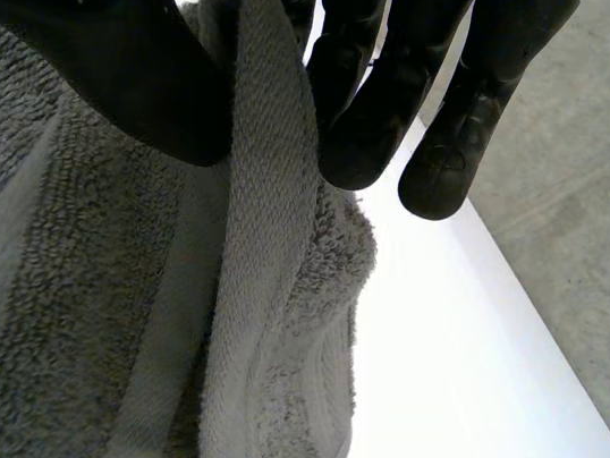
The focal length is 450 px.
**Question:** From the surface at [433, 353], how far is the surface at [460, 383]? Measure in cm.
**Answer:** 3.3 cm

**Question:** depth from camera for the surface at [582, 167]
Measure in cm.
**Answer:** 61.0 cm

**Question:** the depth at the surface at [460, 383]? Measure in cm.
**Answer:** 35.0 cm

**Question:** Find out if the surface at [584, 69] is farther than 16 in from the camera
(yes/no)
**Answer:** yes

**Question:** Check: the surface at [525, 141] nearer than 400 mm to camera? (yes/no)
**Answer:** no

